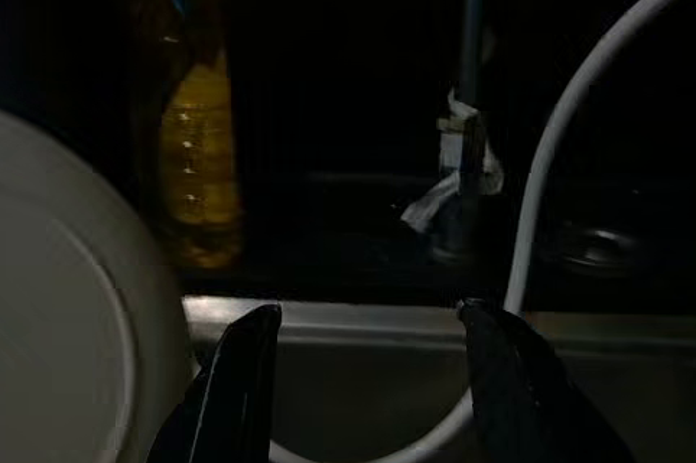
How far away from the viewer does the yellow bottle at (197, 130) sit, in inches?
roughly 17.2 in
